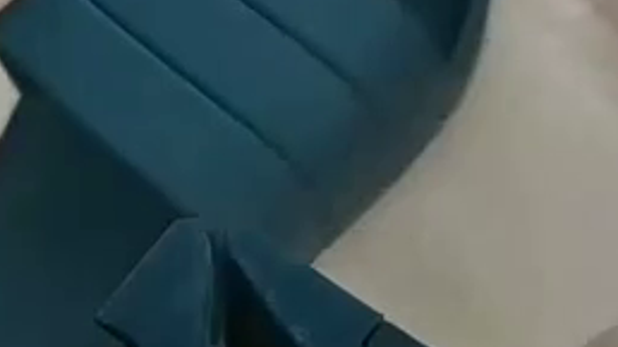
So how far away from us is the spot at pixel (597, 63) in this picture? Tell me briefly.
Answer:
Looks like 21.6 centimetres.
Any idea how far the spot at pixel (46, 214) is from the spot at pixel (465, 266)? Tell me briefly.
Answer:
roughly 11.2 centimetres
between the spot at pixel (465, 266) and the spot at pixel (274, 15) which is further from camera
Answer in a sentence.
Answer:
The spot at pixel (465, 266) is the more distant one.
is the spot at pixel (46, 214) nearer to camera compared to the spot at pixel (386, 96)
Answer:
No.
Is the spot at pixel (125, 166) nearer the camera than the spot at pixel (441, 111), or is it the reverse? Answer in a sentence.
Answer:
The spot at pixel (125, 166) is nearer the lens.
